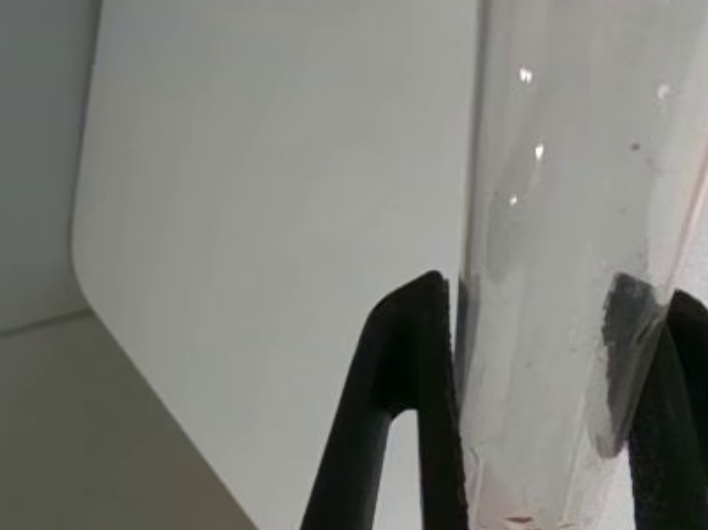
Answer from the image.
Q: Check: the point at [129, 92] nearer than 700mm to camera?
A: yes
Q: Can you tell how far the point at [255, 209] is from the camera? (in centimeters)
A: approximately 44.5cm
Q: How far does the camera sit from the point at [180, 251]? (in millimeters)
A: approximately 497mm
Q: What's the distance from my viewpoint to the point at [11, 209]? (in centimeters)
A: approximately 54.5cm
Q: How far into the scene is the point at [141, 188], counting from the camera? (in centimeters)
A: approximately 51.4cm
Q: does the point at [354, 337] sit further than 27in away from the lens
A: no
